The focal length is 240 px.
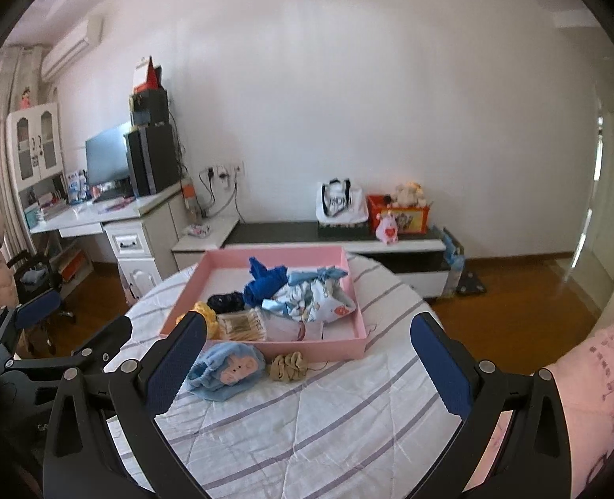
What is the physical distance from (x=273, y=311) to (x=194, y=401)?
0.200 meters

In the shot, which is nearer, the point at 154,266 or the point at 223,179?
the point at 154,266

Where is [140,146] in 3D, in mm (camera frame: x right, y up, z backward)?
(-970, 595, -1083)

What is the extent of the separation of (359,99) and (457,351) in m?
1.529

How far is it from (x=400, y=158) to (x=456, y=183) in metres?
0.486

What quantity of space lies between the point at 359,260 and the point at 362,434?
1.282 ft

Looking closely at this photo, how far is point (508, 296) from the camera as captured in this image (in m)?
1.431

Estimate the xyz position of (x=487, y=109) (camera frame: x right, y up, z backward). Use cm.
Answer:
(127.9, 98.9, -115.3)

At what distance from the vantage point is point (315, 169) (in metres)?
1.486

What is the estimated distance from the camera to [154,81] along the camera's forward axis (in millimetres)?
1013

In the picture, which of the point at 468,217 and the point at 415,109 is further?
the point at 468,217

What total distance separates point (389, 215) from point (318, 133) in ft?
2.154

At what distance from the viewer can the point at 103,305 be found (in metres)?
1.541

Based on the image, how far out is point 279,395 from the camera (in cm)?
28.1

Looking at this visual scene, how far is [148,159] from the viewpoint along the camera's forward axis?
3.700 ft

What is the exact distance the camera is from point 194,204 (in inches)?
60.31

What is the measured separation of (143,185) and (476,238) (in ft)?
8.049

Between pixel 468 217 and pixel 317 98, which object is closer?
pixel 317 98

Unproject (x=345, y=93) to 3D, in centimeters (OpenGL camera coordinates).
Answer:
(22.9, 93.2, -123.7)

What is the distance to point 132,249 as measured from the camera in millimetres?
1128

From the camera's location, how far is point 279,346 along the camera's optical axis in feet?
1.018
